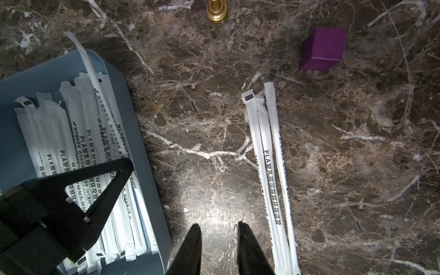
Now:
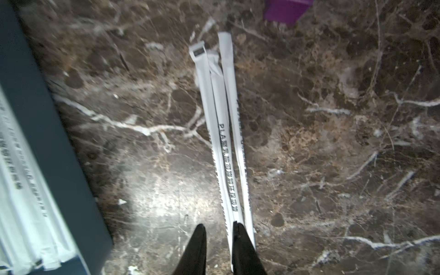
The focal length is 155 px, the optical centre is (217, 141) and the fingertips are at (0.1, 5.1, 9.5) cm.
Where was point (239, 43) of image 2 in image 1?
[279, 88]
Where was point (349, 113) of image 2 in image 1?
[385, 139]
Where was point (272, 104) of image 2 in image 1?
[309, 133]
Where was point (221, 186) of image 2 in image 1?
[266, 202]
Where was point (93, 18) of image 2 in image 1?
[176, 79]
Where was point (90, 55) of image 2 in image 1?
[171, 103]
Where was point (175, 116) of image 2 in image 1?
[229, 144]
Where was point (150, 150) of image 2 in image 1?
[209, 170]
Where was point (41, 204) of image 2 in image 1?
[128, 210]
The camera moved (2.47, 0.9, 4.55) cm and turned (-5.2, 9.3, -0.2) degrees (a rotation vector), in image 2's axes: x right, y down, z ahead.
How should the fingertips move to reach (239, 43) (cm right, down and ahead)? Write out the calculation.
Same point in image 1: (279, 88)
Lens distortion: small
With the camera's turn undone = (279, 88) rotated by (5.2, -9.3, 0.2) degrees = (253, 75)
Disparity in y = 75 - 43 = 32 px
Pixels from centre = 75 - 141 = -66 px
Depth = (focal length * move down - pixels from centre * move ahead) / disparity = (155 * 0.9 - (-66) * 4.55) / 32 = (139.5 - (-300.3)) / 32 = 439.8 / 32 = 13.7 cm
Right of the camera: about 1.9 cm
Down from the camera: about -8.0 cm
From the fingertips = (right, down, depth) - fingertips = (1.9, -8.0, 13.7) - (0.1, 5.1, 9.5) = (1.8, -13.1, 4.2) cm
Between the fingers? no
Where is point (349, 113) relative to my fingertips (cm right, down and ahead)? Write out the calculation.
Same point in image 1: (385, 139)
Lens distortion: small, but non-square pixels can throw off triangulation
Depth: about 16.2 cm
Right of the camera: about 13.9 cm
Down from the camera: about -2.8 cm
From the fingertips = (right, down, depth) - fingertips = (13.9, -2.8, 16.2) - (0.1, 5.1, 9.5) = (13.8, -7.9, 6.7) cm
Between the fingers? no
